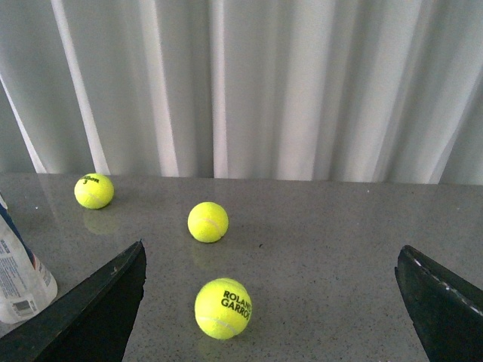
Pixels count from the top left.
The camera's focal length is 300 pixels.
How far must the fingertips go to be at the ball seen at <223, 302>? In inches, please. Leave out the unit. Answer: 10.2
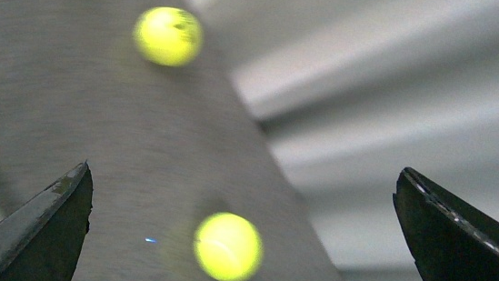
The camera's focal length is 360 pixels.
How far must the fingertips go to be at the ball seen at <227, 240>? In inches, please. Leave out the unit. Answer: 11.3
